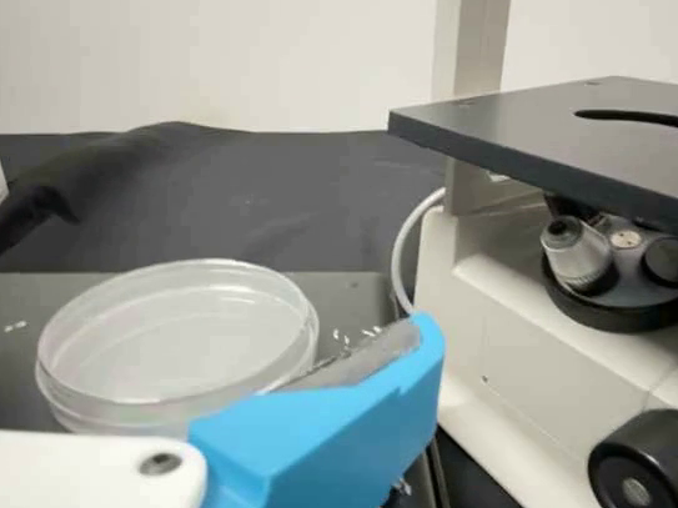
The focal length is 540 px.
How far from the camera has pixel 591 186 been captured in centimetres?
18.2

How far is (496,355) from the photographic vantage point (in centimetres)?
29.5

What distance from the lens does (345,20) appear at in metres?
0.906

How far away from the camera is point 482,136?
226 millimetres

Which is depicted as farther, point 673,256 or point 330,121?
point 330,121

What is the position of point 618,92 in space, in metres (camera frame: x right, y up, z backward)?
(0.158, 0.091, -0.305)

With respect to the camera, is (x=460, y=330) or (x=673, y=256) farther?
(x=460, y=330)

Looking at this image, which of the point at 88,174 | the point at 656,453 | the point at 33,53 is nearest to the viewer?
the point at 656,453

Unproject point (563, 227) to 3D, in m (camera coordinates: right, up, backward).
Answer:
(0.096, 0.011, -0.229)

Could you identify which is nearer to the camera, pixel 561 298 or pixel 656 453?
pixel 656 453

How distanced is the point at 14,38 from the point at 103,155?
0.385 metres

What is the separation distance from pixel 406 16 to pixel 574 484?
81.2 centimetres

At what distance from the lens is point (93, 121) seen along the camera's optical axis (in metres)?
1.041

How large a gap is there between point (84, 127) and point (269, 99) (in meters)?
0.359

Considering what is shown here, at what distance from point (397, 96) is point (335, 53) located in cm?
12.9

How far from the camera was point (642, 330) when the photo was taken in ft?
0.788

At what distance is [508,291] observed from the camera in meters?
0.288

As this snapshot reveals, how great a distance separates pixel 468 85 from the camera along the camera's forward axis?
13.19 inches

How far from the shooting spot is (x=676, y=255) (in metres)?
0.235

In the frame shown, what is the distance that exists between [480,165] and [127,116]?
94.3 cm

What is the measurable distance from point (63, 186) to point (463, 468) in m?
0.567

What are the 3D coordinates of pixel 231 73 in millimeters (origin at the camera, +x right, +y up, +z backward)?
(-186, 315, -966)

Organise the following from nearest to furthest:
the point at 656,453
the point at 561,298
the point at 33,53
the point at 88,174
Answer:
the point at 656,453 < the point at 561,298 < the point at 88,174 < the point at 33,53
